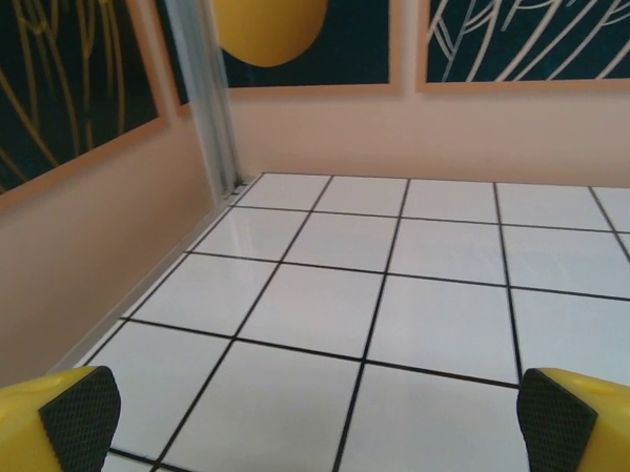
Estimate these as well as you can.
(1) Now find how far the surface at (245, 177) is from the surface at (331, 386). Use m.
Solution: 0.403 m.
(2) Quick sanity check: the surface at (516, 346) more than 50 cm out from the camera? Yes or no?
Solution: No.
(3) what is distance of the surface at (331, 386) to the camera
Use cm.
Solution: 27.0 cm.
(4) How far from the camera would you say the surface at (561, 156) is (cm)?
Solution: 47.5 cm.
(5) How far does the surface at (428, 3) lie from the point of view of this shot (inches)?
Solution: 17.3 in.
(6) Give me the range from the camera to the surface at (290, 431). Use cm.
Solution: 24.5 cm.
